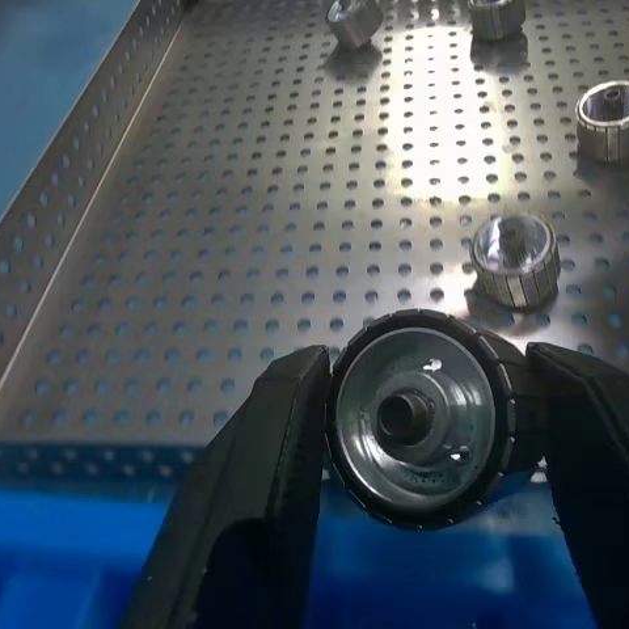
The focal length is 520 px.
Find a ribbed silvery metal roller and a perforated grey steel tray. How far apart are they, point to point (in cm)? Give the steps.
Ribbed silvery metal roller: at (615, 110), depth ≈ 27.0 cm
Perforated grey steel tray: at (295, 190), depth ≈ 29.2 cm
Offset in the image plane ≈ 17.6 cm
Depth offset = 29.2 - 27.0 = 2.2 cm
Total distance = √(offset in the image plane² + depth offset²) = √(17.6² + 2.2²) = 17.7 cm
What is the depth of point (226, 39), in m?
0.390
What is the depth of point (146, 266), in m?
0.273
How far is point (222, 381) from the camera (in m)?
0.228
